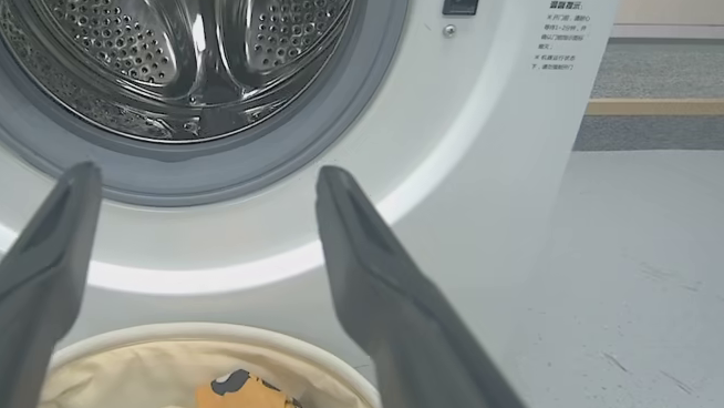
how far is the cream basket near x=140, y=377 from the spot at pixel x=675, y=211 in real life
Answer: 102.7 cm
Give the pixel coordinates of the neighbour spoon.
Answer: Not in frame
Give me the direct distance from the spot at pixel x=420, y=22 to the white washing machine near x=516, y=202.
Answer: 16.6 cm
